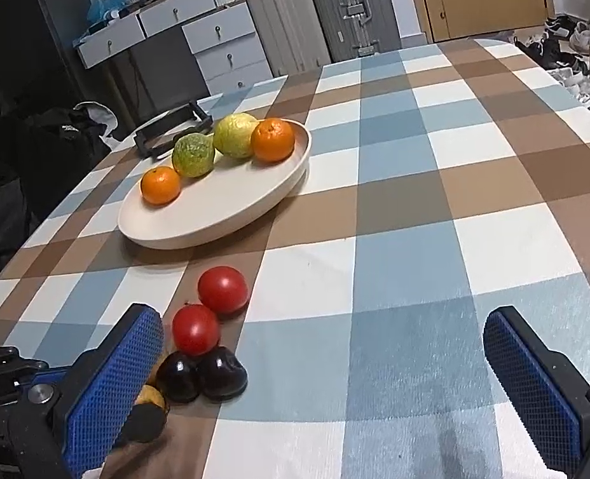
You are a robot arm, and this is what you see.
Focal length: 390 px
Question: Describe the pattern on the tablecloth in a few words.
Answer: Blue, brown and white checks

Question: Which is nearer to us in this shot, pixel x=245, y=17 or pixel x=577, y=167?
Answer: pixel x=577, y=167

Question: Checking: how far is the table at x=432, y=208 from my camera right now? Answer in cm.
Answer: 26.4

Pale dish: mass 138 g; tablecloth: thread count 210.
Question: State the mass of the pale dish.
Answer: 138 g

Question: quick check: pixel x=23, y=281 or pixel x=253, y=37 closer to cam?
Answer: pixel x=23, y=281

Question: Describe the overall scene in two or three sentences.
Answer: A table with a checked cloth holds a pale, shallow dish with two orange fruits, a green one and a yellow-green one. Closer to the camera, two red tomato-like items and some dark, shiny round ones sit between the blue-padded jaws of a gripper. Drawers and cabinets stand in the background.

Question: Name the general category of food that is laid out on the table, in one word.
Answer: Fruit

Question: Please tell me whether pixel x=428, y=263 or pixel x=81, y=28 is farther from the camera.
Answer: pixel x=81, y=28

